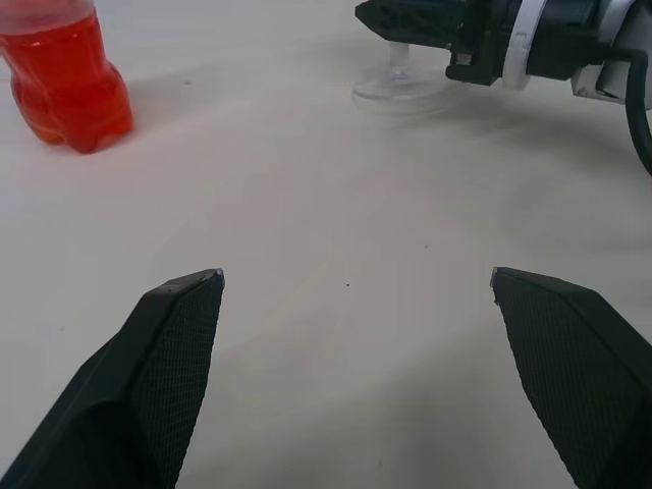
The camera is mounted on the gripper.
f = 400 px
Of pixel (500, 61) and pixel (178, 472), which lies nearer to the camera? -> pixel (178, 472)
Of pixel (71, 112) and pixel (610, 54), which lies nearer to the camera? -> pixel (610, 54)
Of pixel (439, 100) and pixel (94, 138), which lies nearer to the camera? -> pixel (94, 138)
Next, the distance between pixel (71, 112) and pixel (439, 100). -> 22.8cm
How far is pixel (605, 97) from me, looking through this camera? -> 20.2cm
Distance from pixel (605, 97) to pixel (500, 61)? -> 5.5cm
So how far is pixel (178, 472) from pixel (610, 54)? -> 23.8cm
